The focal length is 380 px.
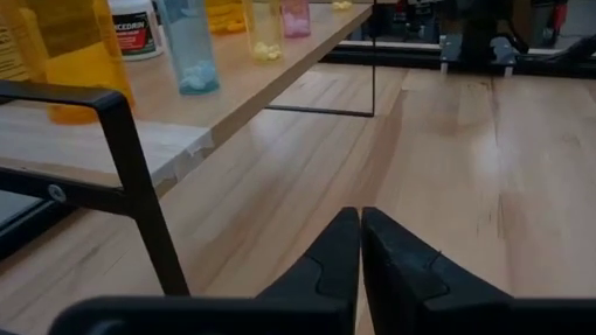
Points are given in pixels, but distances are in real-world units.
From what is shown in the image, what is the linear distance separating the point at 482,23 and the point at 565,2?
239 millimetres

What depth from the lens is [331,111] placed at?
0.546 metres

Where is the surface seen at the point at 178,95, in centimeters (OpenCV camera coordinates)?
(-6.5, -4.0, 21.4)

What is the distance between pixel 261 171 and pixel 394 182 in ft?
0.476

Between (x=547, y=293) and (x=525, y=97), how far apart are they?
394 millimetres

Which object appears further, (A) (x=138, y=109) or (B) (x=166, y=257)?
(A) (x=138, y=109)

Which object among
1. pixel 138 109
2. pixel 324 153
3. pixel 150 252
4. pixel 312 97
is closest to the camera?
pixel 150 252

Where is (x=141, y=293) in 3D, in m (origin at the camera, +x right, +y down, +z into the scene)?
(-0.114, 0.093, 0.288)

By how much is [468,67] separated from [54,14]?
2.135ft

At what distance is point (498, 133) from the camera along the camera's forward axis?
0.455 meters

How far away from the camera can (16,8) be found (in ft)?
0.524

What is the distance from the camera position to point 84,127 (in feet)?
0.594

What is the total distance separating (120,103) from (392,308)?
9.8cm

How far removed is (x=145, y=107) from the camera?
7.93 inches

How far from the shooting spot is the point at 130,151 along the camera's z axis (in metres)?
0.127

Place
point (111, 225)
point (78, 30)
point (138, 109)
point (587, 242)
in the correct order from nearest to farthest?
point (78, 30)
point (138, 109)
point (587, 242)
point (111, 225)

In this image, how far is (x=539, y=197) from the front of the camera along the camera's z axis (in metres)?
0.340

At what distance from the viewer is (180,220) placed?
0.360 metres

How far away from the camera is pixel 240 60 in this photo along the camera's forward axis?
0.876 feet

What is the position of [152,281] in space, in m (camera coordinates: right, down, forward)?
(-0.110, 0.087, 0.297)

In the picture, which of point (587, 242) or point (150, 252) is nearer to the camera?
point (150, 252)

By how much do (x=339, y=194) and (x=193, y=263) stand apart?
148 mm

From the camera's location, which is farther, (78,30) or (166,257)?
(78,30)
